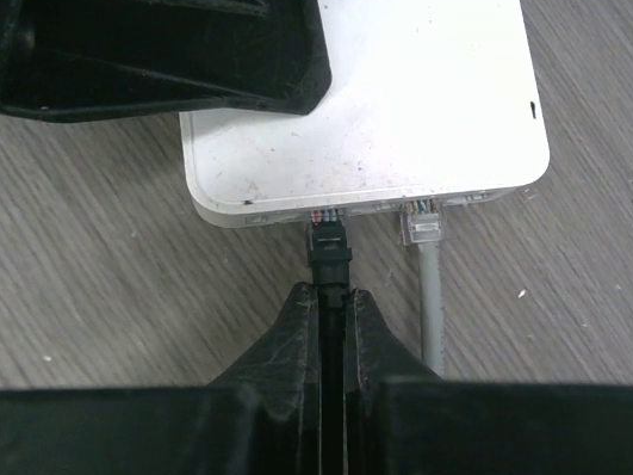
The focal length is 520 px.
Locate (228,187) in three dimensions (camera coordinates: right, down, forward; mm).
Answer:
(-22, -13, 133)

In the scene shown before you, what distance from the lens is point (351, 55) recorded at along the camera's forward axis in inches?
5.56

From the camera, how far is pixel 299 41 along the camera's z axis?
11.8cm

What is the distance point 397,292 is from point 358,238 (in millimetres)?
21

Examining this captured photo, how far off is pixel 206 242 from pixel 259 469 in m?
0.115

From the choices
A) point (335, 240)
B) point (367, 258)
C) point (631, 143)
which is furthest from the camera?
point (631, 143)

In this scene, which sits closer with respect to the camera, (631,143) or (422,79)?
(422,79)

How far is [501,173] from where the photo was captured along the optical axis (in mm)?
140

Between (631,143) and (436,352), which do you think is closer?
(436,352)

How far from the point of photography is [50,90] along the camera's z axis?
8.5 cm

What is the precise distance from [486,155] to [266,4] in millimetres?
71

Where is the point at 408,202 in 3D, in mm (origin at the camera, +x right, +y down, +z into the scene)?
(26, -10, 145)

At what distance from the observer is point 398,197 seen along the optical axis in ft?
0.451

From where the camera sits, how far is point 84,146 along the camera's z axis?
5.86 inches

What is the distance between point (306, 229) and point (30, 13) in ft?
0.273

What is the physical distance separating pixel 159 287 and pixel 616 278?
0.149 metres

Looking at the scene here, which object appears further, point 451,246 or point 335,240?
point 451,246

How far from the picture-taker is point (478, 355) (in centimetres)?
15.9

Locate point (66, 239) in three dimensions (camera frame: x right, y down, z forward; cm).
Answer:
(-6.8, 0.0, 14.5)

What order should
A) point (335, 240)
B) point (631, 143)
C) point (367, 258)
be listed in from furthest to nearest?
1. point (631, 143)
2. point (367, 258)
3. point (335, 240)

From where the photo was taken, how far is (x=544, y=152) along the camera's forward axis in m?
0.142

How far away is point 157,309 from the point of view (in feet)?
0.479
